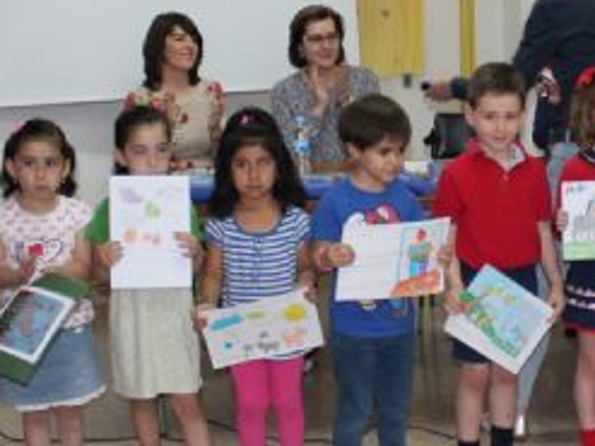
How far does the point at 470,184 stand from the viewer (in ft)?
11.0

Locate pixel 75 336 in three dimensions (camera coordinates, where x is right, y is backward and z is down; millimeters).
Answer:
(-563, -3353, 291)

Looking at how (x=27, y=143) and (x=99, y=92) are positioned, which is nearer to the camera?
(x=27, y=143)

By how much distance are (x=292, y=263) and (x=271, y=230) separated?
10 cm

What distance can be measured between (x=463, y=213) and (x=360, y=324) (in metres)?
0.44

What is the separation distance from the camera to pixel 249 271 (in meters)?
3.26

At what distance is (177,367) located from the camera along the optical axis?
3.32 m

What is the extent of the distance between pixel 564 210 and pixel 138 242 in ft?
3.59

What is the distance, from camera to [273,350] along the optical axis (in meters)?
3.25

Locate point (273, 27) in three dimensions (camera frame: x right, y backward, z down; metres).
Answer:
(-0.10, -5.73, -0.88)

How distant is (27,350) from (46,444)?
36 centimetres

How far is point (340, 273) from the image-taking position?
309 centimetres

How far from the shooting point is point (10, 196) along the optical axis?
3.41 metres

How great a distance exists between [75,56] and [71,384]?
243 centimetres

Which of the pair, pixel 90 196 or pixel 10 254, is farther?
pixel 90 196

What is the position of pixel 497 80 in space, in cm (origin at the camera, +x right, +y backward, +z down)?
(52, -325, -37)

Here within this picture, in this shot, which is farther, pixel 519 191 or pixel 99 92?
pixel 99 92

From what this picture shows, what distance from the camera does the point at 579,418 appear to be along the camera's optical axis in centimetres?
385

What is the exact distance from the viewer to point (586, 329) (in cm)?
337

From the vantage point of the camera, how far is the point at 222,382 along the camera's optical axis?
15.5 feet

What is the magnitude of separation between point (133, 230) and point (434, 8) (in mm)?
3904
